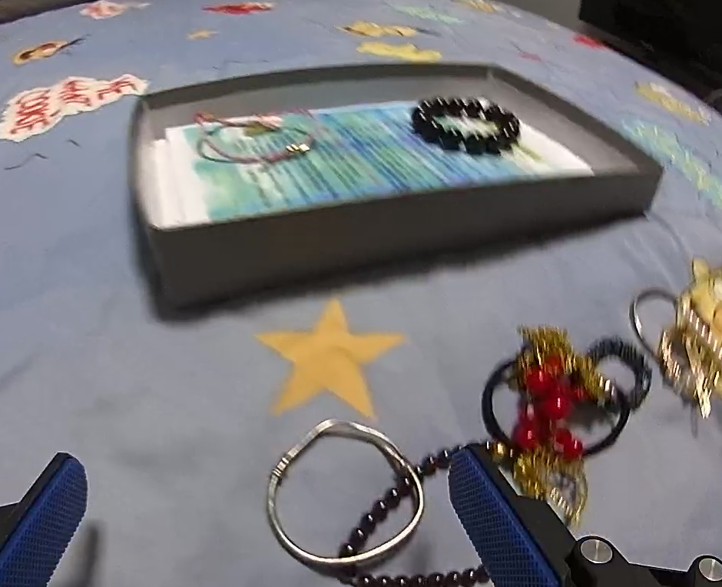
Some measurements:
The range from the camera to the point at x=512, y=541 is 80 mm.
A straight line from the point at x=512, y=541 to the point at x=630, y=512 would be 101 mm long.
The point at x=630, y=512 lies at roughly 143 mm from the camera.
